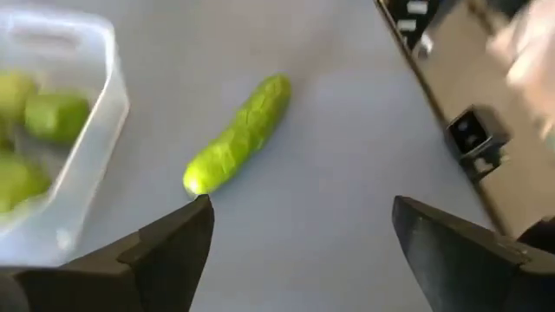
Operator: How far ahead of the fingertips, along the approach axis, is the long green cucumber @ (217, 163)?
Options: 179 millimeters | 126 millimeters
Robot: 126 millimeters
Operator: How far ahead of the fingertips, along the approach axis, is the small round yellow-green fruit @ (56, 111)?
Options: 136 millimeters | 91 millimeters
Robot: 136 millimeters
Operator: The small round yellow-green fruit @ (56, 111) is on the left or the right of the end effector?
Options: left | right
Robot: left
Operator: How far above or below the gripper's pointing line does the small round yellow-green fruit @ (56, 111) sit in the in-hand camera?
Robot: up by 13 millimeters
Operator: Does the extended centerline of the gripper come within 40 millimeters of the long green cucumber @ (217, 163)?
Options: No | Yes
Robot: No
